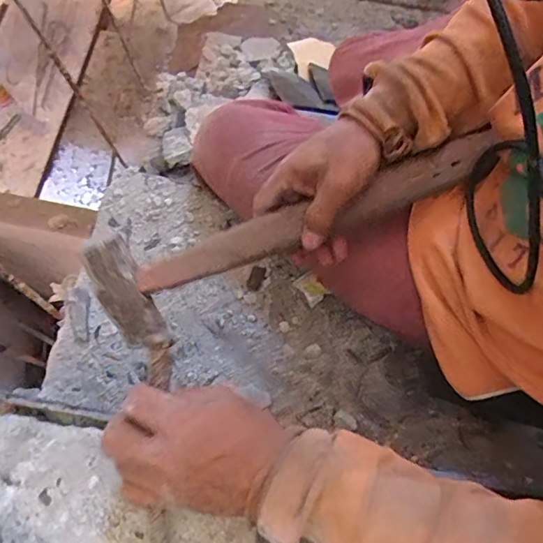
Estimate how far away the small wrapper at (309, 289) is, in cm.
58.0
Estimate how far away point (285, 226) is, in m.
0.382
